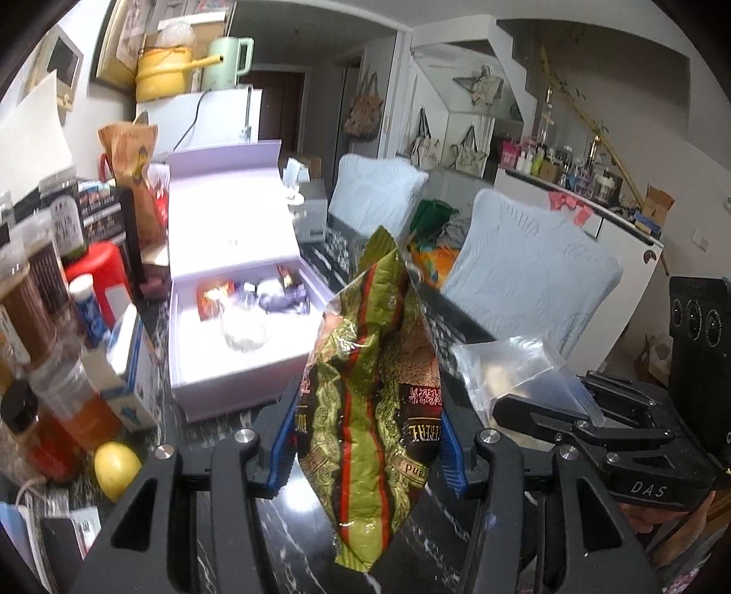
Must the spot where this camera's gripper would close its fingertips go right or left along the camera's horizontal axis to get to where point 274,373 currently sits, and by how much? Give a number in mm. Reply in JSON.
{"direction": "left", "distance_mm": 92}

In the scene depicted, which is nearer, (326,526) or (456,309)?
(326,526)

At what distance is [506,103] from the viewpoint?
2007 mm

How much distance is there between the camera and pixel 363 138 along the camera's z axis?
2.133 m

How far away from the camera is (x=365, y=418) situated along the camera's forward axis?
0.092 metres

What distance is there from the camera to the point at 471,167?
2258 millimetres

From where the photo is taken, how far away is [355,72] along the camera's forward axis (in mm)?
2253

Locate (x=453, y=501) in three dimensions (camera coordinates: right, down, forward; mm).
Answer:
(87, 186, 215)

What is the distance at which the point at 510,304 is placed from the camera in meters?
0.629

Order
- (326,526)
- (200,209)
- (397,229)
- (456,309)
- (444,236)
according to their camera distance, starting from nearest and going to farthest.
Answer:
(326,526), (200,209), (456,309), (397,229), (444,236)

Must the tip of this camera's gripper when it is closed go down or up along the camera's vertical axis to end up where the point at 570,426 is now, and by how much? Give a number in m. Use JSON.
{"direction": "down", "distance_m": 0.021}

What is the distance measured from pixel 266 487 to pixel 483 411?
12.6 cm

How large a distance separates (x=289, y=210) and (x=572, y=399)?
1.740 feet

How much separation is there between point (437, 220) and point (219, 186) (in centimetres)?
193.6

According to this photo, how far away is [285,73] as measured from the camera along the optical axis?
104.60 inches

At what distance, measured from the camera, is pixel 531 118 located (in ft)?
4.621

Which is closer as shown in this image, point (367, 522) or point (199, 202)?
point (367, 522)

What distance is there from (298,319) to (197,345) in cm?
15.6

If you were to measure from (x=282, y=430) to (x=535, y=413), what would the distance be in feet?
0.383

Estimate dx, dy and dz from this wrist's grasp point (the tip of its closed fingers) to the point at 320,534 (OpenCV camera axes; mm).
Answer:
(-36, 157, 50)

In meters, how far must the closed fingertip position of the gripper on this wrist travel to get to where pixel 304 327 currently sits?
0.284

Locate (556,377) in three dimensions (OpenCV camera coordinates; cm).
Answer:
(10.6, 3.8, 12.5)

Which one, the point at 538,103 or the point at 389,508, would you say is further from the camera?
the point at 538,103

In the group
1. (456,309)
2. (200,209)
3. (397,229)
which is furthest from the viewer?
(397,229)

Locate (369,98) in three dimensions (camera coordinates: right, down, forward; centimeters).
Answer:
(4.6, -175.4, 186.2)

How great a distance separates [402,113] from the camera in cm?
172.9

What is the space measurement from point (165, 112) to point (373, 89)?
1.858m
